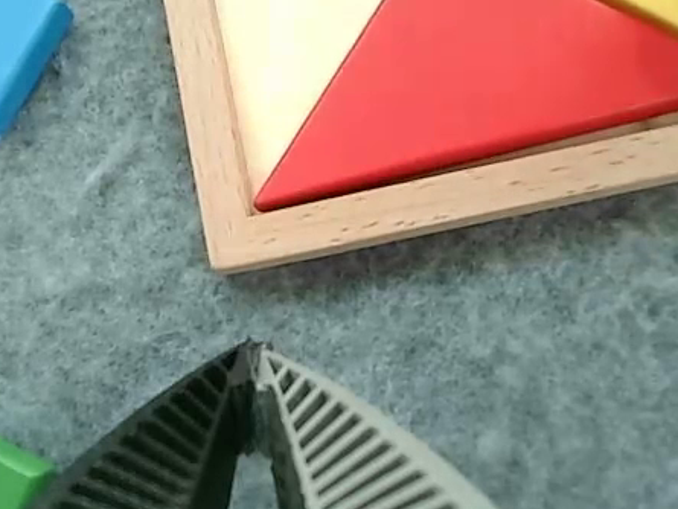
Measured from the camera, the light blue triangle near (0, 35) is 14.6 centimeters away.
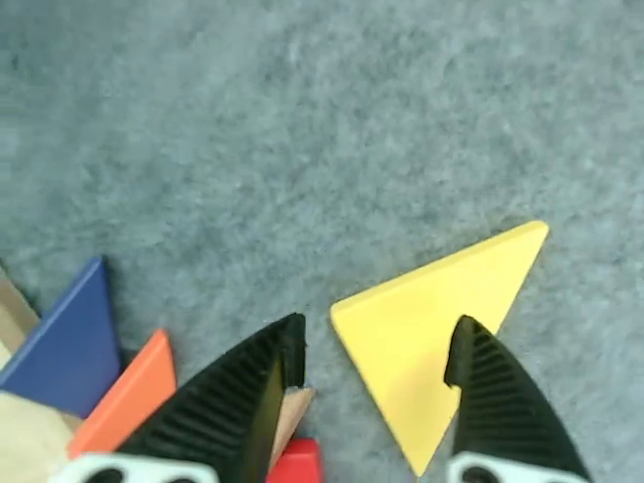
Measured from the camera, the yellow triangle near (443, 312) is 13.8 centimeters away.
